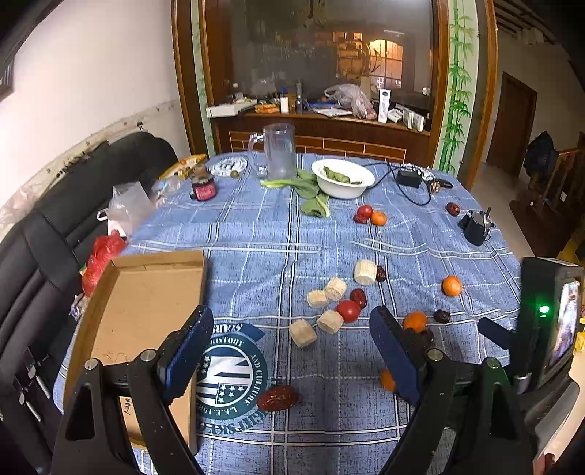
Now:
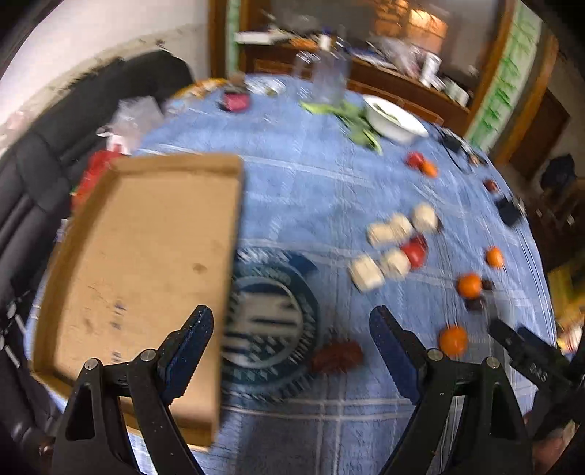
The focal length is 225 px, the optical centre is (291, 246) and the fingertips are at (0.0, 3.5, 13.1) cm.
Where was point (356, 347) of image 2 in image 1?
[295, 390]
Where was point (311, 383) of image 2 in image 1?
[262, 418]
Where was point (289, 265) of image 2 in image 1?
[243, 334]
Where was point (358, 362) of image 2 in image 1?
[297, 401]
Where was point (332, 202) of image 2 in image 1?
[279, 276]
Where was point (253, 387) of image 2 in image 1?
[220, 421]
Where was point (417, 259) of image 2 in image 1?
[351, 313]
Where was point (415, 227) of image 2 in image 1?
[356, 282]
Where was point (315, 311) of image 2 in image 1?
[263, 365]
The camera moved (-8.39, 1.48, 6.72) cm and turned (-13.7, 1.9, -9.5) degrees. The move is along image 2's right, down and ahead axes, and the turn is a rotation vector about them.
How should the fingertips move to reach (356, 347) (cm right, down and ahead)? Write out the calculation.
In image 1: (295, 390)
Lens distortion: too large to triangulate
Estimated depth ≈ 16.7 cm
Right of the camera ≈ 5.3 cm
Down from the camera ≈ 8.4 cm
From the fingertips = (right, down, depth) − fingertips = (5.3, 8.4, 16.7) − (0.0, 3.5, 13.1) = (5.3, 4.9, 3.6) cm
Between the fingers? no
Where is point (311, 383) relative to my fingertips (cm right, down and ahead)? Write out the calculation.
In image 1: (262, 418)
Lens distortion: too large to triangulate
Estimated depth ≈ 16.6 cm
Right of the camera ≈ 1.7 cm
Down from the camera ≈ 11.8 cm
From the fingertips = (right, down, depth) − fingertips = (1.7, 11.8, 16.6) − (0.0, 3.5, 13.1) = (1.7, 8.3, 3.5) cm
Between the fingers? no
